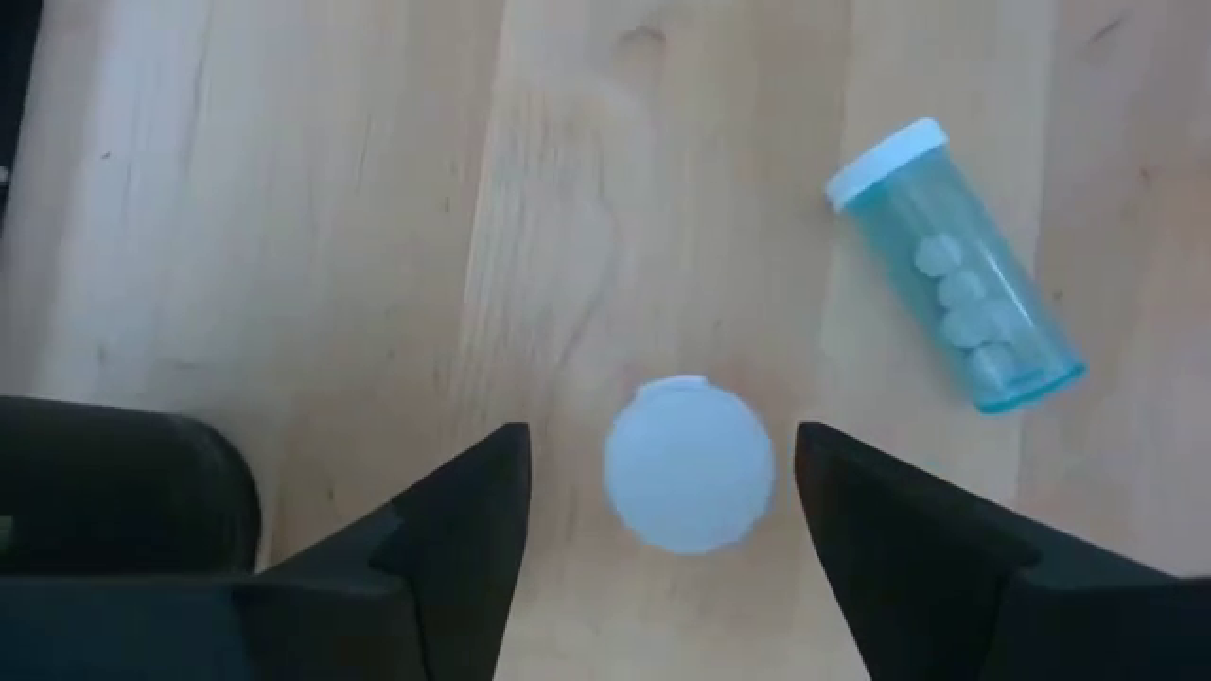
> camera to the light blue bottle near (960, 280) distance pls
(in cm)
The depth is 12.8 centimetres.
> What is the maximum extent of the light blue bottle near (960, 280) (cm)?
around 6.1 centimetres
